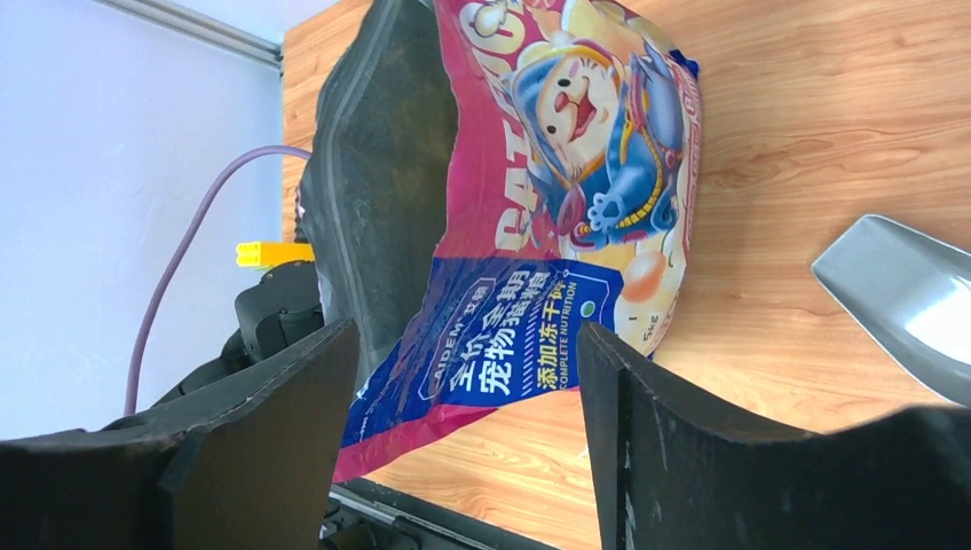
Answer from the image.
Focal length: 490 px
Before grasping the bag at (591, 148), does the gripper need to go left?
no

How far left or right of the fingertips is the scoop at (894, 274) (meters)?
right by 0.29

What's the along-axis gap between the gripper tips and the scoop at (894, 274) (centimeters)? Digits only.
13

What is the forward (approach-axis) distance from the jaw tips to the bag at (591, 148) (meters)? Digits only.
0.13

